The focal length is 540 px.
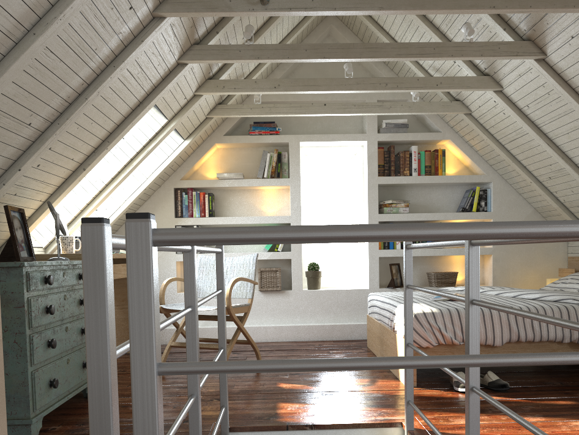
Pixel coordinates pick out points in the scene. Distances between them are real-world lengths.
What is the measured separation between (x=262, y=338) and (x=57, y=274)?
248 cm

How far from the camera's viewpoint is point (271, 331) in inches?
186

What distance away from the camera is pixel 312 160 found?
17.1ft

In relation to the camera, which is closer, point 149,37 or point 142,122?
point 149,37

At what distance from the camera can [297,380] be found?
3.21m

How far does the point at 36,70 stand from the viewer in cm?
220

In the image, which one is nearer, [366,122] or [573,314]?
[573,314]

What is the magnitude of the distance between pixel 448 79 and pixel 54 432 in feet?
10.6

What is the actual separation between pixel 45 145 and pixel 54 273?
60 centimetres

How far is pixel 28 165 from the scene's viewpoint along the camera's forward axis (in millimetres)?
2602

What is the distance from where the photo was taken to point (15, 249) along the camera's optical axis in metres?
2.46

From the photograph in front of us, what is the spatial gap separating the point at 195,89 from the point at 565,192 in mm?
2910

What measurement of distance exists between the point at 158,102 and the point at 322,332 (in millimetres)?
2424

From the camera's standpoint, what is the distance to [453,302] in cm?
327

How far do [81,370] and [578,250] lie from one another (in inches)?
164

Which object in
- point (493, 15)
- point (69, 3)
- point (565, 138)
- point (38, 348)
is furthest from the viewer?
point (565, 138)

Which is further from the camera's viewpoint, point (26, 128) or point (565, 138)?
point (565, 138)

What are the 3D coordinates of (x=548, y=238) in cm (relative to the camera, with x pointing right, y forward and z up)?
(33, 70, -3)

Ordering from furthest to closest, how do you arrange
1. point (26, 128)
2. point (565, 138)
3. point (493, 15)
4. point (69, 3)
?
1. point (565, 138)
2. point (493, 15)
3. point (26, 128)
4. point (69, 3)

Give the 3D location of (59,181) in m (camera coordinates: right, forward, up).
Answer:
(-1.31, 3.12, 0.20)

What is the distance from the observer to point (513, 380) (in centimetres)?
307

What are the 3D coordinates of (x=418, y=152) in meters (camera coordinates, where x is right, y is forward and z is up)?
(1.20, 5.14, 0.60)

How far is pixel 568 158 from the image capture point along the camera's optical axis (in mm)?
3845
